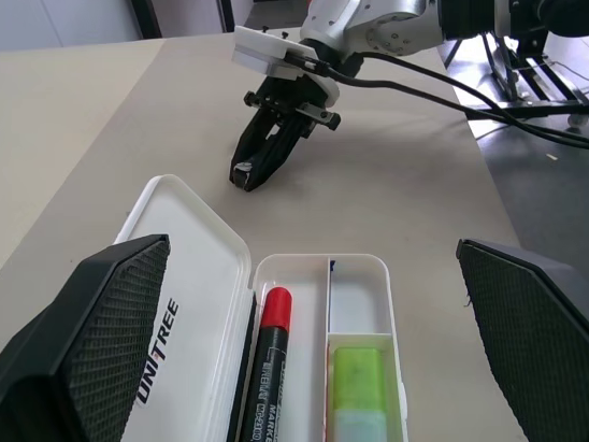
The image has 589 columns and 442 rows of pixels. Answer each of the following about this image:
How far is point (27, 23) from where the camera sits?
2.719ft

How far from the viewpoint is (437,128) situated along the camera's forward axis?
413 millimetres

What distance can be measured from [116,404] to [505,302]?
0.241 ft

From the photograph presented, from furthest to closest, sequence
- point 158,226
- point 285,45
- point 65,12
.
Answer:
point 65,12, point 285,45, point 158,226

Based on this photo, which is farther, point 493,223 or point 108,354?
point 493,223

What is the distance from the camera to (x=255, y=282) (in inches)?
11.22

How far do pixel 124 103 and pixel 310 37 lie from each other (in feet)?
1.007

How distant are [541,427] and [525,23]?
12.39 inches

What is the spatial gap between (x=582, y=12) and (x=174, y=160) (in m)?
0.348

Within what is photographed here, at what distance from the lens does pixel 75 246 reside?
1.151 ft

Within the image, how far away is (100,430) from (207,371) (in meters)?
0.155

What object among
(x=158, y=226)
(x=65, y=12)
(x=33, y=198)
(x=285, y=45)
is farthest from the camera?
(x=65, y=12)

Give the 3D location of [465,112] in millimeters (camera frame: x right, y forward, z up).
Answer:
(172, 428, 109)

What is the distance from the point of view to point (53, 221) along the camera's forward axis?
38.0 centimetres

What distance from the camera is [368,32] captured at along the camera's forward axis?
33.8cm

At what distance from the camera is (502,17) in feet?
1.001

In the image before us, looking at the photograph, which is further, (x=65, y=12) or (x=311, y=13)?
(x=65, y=12)

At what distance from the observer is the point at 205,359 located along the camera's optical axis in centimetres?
21.4

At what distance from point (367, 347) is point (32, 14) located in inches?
37.78

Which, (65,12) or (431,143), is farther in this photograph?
(65,12)

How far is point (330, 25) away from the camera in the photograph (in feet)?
1.118

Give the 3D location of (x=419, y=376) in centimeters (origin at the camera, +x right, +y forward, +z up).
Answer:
(6.8, 23.3, -8.5)

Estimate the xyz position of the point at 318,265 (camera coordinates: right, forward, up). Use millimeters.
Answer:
(16, 288, -30)
